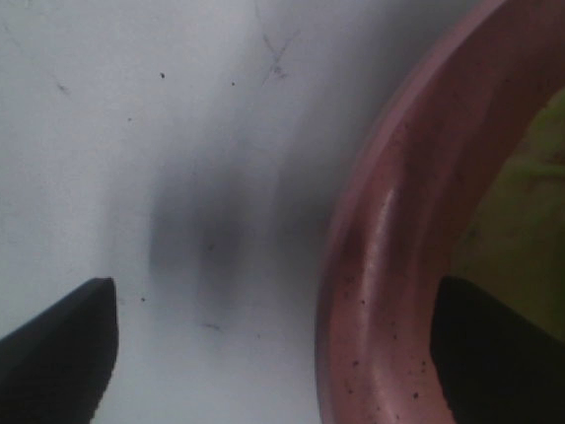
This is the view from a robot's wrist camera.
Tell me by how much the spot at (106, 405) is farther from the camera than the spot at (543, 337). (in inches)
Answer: 2.7
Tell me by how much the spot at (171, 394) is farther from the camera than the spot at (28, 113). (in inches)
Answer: 1.0
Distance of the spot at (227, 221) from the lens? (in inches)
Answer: 5.8
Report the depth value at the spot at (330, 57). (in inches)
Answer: 5.4
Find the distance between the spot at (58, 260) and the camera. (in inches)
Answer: 5.8
